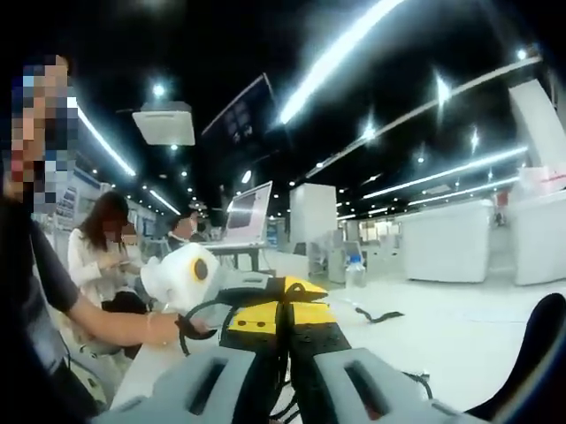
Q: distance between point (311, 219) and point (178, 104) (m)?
4.12m
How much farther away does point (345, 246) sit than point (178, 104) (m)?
1.52m
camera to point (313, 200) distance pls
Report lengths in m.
5.19m
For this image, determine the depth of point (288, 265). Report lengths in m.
2.07m
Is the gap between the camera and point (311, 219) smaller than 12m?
yes
